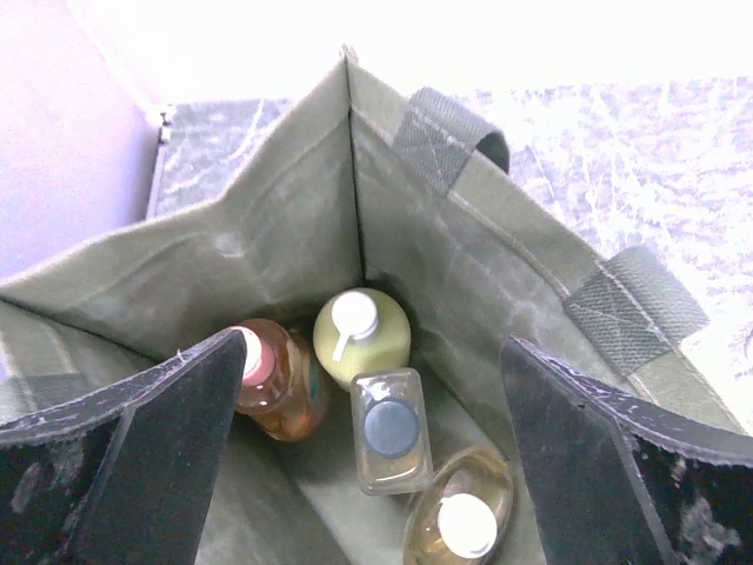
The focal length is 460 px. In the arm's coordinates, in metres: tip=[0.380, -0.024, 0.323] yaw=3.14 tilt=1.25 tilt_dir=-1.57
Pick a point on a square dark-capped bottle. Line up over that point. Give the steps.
Square dark-capped bottle: pixel (388, 430)
Where the gripper would land: (388, 403)
Offset right in the picture ≈ 0.000 m
Offset up in the picture ≈ -0.016 m
Picture right, in the arm's axes = (cos(yaw), sin(yaw)) = (cos(3.14), sin(3.14)) = (-1.000, 0.002)
Picture up, in the arm's axes = (-sin(yaw), cos(yaw)) = (-0.002, -1.000)
Move = offset right · picture right + offset up · picture up = 0.000 · (-1.000, 0.002) + (-0.016) · (-0.002, -1.000) = (0.000, 0.016) m
Target = tip + move = (0.380, -0.024) + (0.000, 0.016) = (0.380, -0.008) m
Distance to move = √(0.000² + 0.016²) = 0.016 m
Lined up already (within 0.02 m)? 0.016 < 0.02, so yes
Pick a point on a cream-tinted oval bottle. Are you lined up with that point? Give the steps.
Cream-tinted oval bottle: pixel (465, 512)
Where the gripper would land: (388, 403)
Offset right in the picture ≈ 0.042 m
Offset up in the picture ≈ -0.060 m
Picture right, in the arm's axes = (cos(yaw), sin(yaw)) = (cos(3.14), sin(3.14)) = (-1.000, 0.002)
Picture up, in the arm's axes = (-sin(yaw), cos(yaw)) = (-0.002, -1.000)
Move = offset right · picture right + offset up · picture up = 0.042 · (-1.000, 0.002) + (-0.060) · (-0.002, -1.000) = (-0.042, 0.060) m
Target = tip + move = (0.380, -0.024) + (-0.042, 0.060) = (0.338, 0.036) m
Distance to move = √((-0.042)² + 0.060²) = 0.073 m
Lined up (within 0.02 m)? 0.073 ≥ 0.02, so no
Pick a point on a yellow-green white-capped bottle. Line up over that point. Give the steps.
Yellow-green white-capped bottle: pixel (359, 336)
Where the gripper would land: (388, 403)
Offset right in the picture ≈ -0.019 m
Offset up in the picture ≈ 0.045 m
Picture right, in the arm's axes = (cos(yaw), sin(yaw)) = (cos(3.14), sin(3.14)) = (-1.000, 0.002)
Picture up, in the arm's axes = (-sin(yaw), cos(yaw)) = (-0.002, -1.000)
Move = offset right · picture right + offset up · picture up = -0.019 · (-1.000, 0.002) + 0.045 · (-0.002, -1.000) = (0.019, -0.045) m
Target = tip + move = (0.380, -0.024) + (0.019, -0.045) = (0.399, -0.069) m
Distance to move = √(0.019² + (-0.045)²) = 0.049 m
Lined up already (within 0.02 m)? 0.049 ≥ 0.02, so no
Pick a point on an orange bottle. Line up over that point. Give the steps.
Orange bottle: pixel (277, 381)
Where the gripper would land: (388, 403)
Offset right in the picture ≈ -0.070 m
Offset up in the picture ≈ 0.014 m
Picture right, in the arm's axes = (cos(yaw), sin(yaw)) = (cos(3.14), sin(3.14)) = (-1.000, 0.002)
Picture up, in the arm's axes = (-sin(yaw), cos(yaw)) = (-0.002, -1.000)
Move = offset right · picture right + offset up · picture up = -0.070 · (-1.000, 0.002) + 0.014 · (-0.002, -1.000) = (0.070, -0.014) m
Target = tip + move = (0.380, -0.024) + (0.070, -0.014) = (0.450, -0.038) m
Distance to move = √(0.070² + (-0.014)²) = 0.071 m
Lined up already (within 0.02 m)? 0.071 ≥ 0.02, so no
